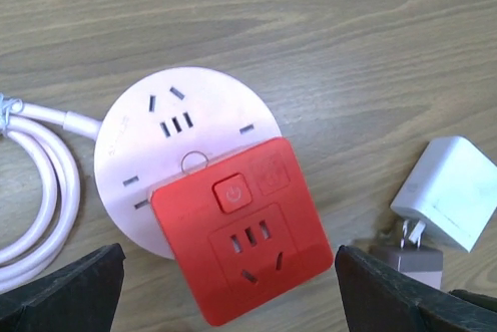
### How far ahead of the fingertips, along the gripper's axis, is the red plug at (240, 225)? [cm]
0.9 centimeters

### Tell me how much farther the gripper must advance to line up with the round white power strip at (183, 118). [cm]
8.0 centimeters

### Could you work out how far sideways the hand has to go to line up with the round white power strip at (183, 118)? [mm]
Left by 25 millimeters

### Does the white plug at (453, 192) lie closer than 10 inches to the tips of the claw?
Yes

